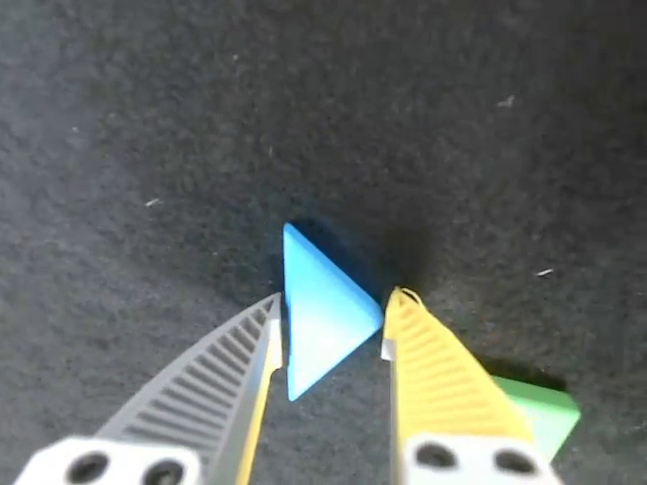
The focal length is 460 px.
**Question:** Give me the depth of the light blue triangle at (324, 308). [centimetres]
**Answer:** 10 centimetres

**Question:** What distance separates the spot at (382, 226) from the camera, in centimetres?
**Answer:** 10 centimetres

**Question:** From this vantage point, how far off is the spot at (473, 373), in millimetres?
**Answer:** 93 millimetres

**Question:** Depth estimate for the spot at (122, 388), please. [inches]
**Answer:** 5 inches

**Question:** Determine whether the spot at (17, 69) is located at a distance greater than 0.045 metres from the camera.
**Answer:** Yes

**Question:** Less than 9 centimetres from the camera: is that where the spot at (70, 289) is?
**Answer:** No

